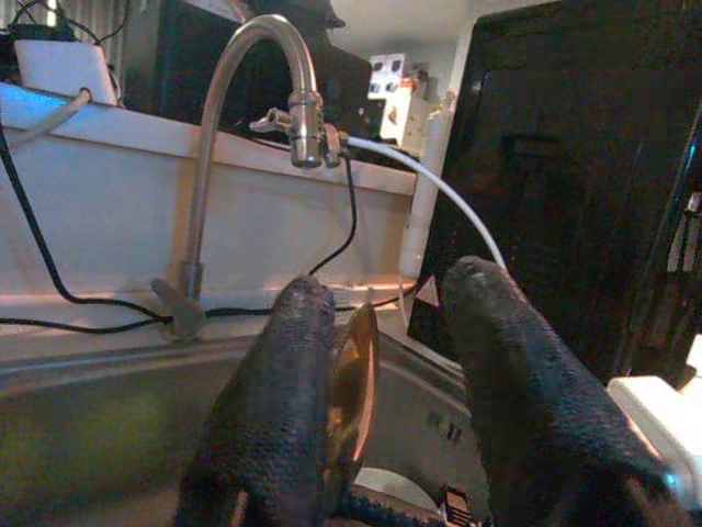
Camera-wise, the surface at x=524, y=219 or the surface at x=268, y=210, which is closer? The surface at x=524, y=219
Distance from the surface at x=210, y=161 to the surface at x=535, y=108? ~358 mm
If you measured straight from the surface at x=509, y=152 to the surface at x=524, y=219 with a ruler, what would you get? ~82 mm
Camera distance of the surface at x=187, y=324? ~485 mm
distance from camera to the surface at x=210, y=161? ~457 mm
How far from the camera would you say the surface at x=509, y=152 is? ~523 mm
